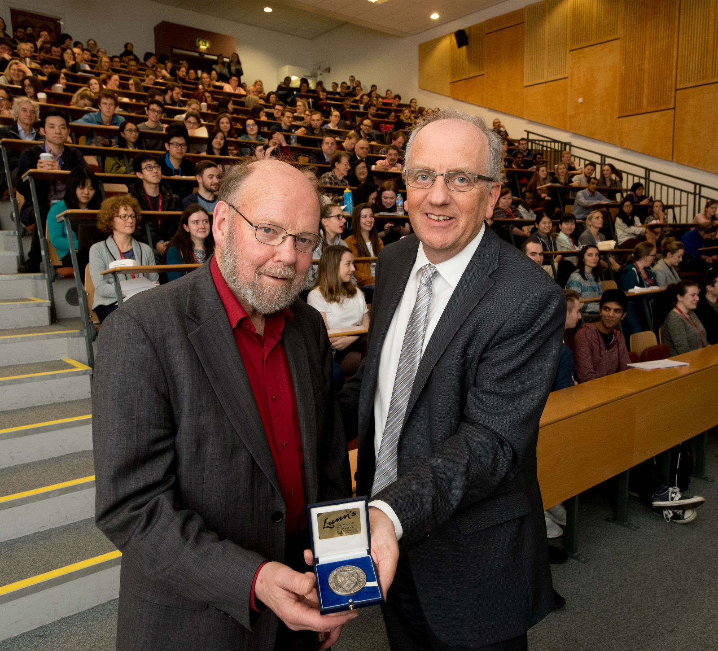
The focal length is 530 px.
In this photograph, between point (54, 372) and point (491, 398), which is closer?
point (491, 398)

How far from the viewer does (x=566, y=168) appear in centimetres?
960

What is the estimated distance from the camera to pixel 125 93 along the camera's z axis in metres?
8.62

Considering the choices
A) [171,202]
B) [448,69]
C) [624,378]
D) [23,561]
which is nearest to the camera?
[23,561]

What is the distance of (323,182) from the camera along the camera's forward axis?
631 centimetres

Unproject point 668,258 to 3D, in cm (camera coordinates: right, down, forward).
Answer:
(368, -80, 633)

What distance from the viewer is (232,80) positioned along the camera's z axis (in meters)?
11.6

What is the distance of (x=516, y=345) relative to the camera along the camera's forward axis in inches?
40.7

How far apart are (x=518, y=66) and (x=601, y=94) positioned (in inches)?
89.1

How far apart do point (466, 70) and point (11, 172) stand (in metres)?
11.8

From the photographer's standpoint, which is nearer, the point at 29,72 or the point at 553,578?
the point at 553,578

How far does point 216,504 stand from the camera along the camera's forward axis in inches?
35.5

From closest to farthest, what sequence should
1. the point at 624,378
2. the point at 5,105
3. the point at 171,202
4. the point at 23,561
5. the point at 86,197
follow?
the point at 23,561 → the point at 624,378 → the point at 86,197 → the point at 171,202 → the point at 5,105

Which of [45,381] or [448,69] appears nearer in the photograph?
[45,381]

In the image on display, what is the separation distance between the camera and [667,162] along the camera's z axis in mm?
10453

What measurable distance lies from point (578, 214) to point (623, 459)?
6.87 meters

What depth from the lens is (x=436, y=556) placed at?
3.66 ft

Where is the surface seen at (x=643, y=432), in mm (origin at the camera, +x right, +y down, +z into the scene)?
(1436, 540, 2686)

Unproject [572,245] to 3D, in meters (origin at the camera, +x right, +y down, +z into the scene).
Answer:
(2.70, -1.01, 6.71)

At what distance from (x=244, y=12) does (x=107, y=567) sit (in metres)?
16.0

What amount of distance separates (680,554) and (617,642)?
82cm

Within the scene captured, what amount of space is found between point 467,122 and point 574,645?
6.21 feet

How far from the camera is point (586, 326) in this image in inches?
141
